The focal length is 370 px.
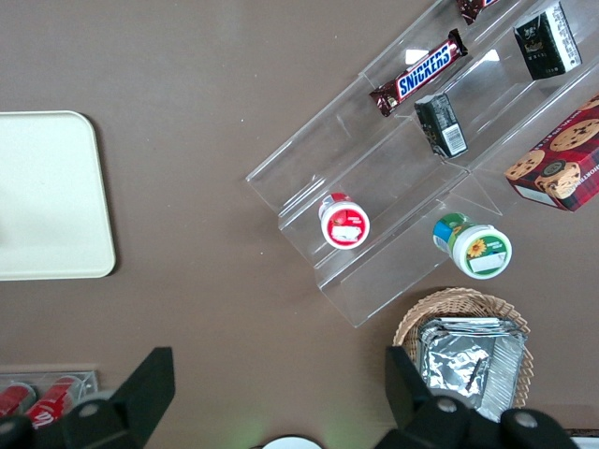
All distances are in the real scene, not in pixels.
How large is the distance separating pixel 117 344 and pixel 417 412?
674 millimetres

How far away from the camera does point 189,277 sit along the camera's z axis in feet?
2.02

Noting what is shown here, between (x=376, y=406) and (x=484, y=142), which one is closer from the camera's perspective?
(x=484, y=142)

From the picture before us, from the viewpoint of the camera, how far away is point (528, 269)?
62.5 centimetres

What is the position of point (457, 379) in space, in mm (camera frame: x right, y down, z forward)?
(251, 260, 616)

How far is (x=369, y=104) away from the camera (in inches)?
21.56

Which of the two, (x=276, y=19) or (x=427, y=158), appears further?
(x=427, y=158)

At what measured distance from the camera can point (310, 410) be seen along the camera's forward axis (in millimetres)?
688

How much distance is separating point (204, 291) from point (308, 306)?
177 mm

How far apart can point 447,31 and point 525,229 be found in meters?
0.33

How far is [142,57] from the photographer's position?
52.2cm

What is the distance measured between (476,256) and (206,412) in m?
0.57

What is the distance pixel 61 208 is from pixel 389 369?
0.61 meters

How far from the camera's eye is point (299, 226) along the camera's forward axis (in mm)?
574

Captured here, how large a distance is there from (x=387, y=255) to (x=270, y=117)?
272mm

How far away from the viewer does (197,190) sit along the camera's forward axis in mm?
577

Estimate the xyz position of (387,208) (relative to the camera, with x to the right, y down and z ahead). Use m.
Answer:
(0.130, -0.022, 0.592)

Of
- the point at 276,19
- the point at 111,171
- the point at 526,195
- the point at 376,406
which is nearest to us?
the point at 526,195

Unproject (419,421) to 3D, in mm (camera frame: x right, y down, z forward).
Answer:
(29, 50, 94)

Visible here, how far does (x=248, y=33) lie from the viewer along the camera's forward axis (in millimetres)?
518

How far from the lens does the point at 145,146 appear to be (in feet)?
1.82

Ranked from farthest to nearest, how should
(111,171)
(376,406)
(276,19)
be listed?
(376,406), (111,171), (276,19)

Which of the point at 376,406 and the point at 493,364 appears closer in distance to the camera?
the point at 493,364
